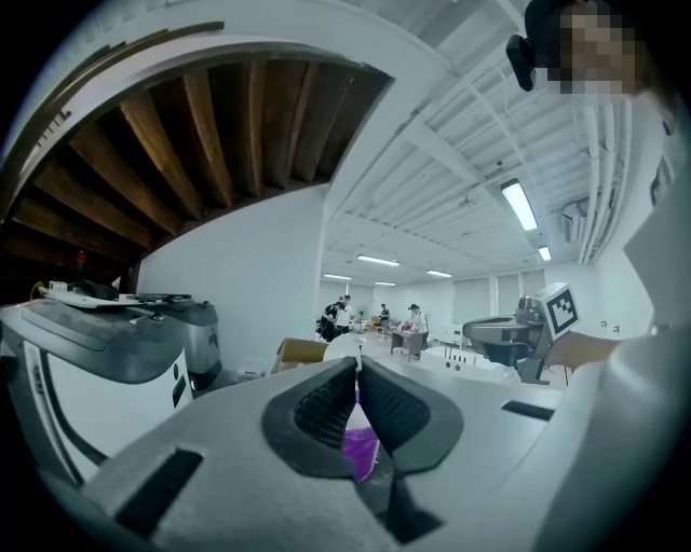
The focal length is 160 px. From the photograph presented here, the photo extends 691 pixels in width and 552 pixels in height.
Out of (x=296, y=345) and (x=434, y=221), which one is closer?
(x=296, y=345)

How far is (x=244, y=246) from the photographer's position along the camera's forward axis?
1.306 metres

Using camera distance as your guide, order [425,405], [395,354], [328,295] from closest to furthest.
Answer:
[425,405] → [395,354] → [328,295]

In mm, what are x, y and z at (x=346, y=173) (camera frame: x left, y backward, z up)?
(53, -1375, 969)

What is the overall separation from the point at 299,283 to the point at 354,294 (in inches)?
187.17

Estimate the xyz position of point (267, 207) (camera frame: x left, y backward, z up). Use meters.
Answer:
(0.820, -1.414, 0.671)

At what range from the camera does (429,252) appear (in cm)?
377.0

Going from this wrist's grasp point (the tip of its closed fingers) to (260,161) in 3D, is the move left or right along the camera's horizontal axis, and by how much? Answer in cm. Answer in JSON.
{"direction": "left", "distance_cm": 71.4}

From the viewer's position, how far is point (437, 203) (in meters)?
2.011

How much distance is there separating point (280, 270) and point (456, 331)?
224.04 inches

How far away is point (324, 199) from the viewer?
5.688 feet

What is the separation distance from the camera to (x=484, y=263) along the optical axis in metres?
3.989

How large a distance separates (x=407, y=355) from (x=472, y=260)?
3.233m

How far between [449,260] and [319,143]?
4.258 meters

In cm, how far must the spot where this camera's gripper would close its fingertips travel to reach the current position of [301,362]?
115.2

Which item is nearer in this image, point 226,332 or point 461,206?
point 226,332

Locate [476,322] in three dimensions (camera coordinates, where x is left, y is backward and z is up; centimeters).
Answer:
(-22.2, -24.3, -8.3)

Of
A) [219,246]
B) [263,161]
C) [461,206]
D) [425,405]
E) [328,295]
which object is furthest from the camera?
[328,295]

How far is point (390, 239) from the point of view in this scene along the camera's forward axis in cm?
331.8

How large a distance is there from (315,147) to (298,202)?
606 millimetres

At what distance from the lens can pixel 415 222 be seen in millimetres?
2617

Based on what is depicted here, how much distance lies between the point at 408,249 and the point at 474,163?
2553 mm

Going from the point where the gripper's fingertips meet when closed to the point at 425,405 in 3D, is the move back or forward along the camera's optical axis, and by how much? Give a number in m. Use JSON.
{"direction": "back", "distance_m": 0.060}

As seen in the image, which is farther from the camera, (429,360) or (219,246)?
(429,360)

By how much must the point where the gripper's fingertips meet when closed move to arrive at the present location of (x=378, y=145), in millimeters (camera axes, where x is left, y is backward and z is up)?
(-196, -933, 1063)

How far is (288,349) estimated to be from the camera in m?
1.017

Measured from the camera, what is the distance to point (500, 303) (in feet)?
13.455
